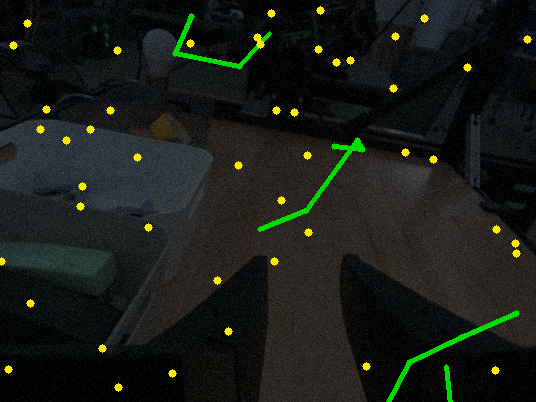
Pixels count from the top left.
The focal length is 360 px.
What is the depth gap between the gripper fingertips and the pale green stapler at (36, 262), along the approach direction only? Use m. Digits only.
0.113
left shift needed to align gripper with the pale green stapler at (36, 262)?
yes
